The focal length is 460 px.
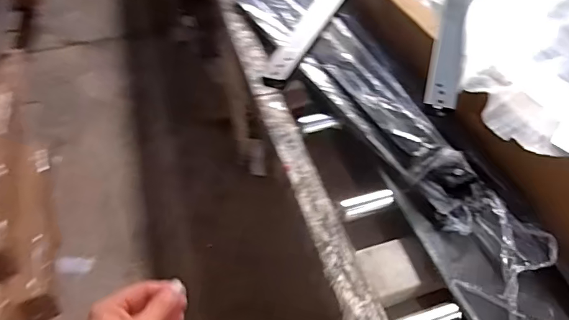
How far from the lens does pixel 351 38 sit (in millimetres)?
931

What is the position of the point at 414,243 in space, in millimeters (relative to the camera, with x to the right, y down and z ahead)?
(193, 125, 676)

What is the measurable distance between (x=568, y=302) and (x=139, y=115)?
81.28 inches

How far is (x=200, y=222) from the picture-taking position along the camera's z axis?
1805mm

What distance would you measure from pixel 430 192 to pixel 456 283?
5.53 inches

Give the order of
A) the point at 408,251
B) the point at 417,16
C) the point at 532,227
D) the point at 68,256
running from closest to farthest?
the point at 532,227 < the point at 408,251 < the point at 417,16 < the point at 68,256

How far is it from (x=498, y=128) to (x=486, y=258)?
0.583 feet

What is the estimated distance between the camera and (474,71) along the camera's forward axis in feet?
2.210

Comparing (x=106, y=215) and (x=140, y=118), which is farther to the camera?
(x=140, y=118)

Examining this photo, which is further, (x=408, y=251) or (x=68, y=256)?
(x=68, y=256)

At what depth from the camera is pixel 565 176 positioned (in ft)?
2.259

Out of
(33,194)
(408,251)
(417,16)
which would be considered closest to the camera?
(408,251)

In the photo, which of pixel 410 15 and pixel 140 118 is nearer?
pixel 410 15

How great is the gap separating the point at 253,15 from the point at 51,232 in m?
0.828

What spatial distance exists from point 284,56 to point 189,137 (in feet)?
4.817

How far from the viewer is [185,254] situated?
5.610 feet

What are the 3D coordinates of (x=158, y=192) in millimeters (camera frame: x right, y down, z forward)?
(-511, 131, 1935)

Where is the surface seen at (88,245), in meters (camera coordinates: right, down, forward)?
(-0.731, 0.319, 1.804)

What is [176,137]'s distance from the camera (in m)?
2.154

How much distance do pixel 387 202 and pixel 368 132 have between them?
0.135 metres

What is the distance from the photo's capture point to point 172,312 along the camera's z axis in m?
0.448

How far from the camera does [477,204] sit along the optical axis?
0.645 m

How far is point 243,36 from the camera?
1011 millimetres
